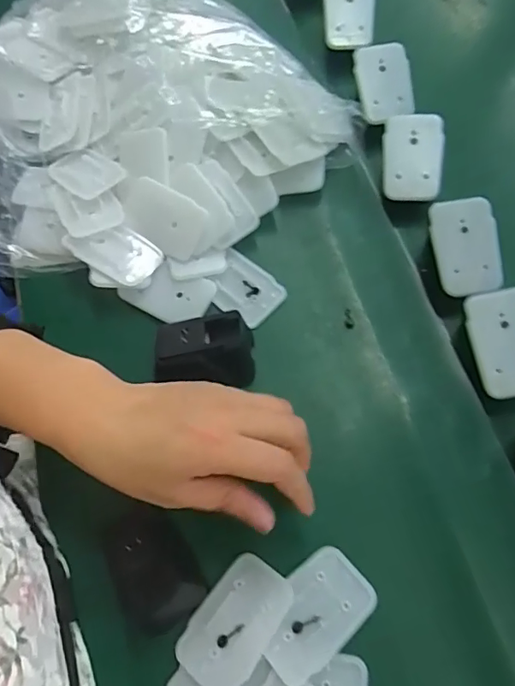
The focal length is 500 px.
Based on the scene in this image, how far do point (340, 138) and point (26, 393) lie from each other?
303mm

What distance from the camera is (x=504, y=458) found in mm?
316

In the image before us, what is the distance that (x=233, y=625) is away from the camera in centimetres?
28.9

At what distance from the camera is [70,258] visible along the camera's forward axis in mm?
397

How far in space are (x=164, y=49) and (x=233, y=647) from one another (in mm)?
442

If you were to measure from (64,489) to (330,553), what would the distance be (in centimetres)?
17.5

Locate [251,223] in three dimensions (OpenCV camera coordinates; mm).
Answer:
(-5, -92, 389)

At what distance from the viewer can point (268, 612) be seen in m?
0.29

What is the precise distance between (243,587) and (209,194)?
0.28 metres

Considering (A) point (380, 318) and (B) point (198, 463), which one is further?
(A) point (380, 318)

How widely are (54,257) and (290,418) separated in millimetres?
238

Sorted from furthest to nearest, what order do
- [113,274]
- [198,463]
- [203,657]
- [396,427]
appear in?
[113,274] → [396,427] → [203,657] → [198,463]

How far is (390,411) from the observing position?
0.34 m

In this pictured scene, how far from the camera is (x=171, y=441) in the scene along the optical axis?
9.84 inches

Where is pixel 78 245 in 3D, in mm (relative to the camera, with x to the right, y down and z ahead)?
(-133, -72, 374)

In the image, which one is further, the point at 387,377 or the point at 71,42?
the point at 71,42

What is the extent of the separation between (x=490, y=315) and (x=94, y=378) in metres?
0.25

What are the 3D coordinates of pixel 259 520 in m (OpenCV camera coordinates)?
(0.001, 0.094, 0.267)

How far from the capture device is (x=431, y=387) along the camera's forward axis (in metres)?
0.34

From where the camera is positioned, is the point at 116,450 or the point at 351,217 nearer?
the point at 116,450

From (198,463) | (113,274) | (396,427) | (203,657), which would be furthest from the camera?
(113,274)

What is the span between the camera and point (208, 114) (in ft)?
1.29

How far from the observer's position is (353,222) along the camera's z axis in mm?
401
